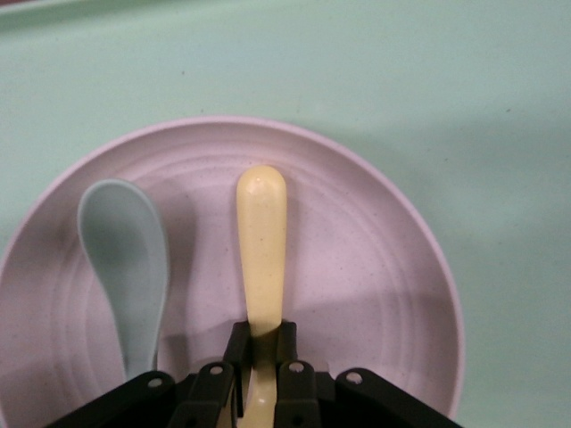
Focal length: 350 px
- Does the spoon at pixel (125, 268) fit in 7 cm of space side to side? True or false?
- true
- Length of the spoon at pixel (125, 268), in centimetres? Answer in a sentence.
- The longest side of the spoon at pixel (125, 268) is approximately 7 cm.
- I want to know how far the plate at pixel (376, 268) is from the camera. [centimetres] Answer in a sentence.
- The camera is separated from the plate at pixel (376, 268) by 16 cm.
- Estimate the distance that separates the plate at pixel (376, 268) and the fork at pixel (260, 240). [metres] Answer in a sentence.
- The estimated distance from the fork at pixel (260, 240) to the plate at pixel (376, 268) is 0.06 m.
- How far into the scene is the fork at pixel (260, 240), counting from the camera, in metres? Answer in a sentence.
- The fork at pixel (260, 240) is at a depth of 0.14 m.
